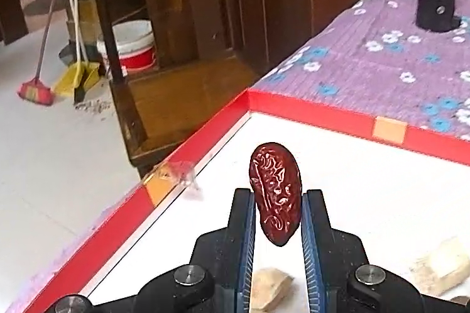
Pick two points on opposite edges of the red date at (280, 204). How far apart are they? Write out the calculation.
Real size ≈ 3.1 cm
Edges: (266, 142), (289, 240)
Apparent size = sqrt((289 - 266)^2 + (240 - 142)^2) = 101 px
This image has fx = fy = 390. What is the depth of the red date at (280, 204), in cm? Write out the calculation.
Distance = focal length * real size / apparent size = 390 * 3.1 / 101 = 12.0 cm
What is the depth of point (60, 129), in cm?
173.3
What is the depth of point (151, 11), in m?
1.010
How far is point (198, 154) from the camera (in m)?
0.278
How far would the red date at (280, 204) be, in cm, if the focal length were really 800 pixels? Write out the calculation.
Distance = focal length * real size / apparent size = 800 * 3.1 / 101 = 24.6 cm
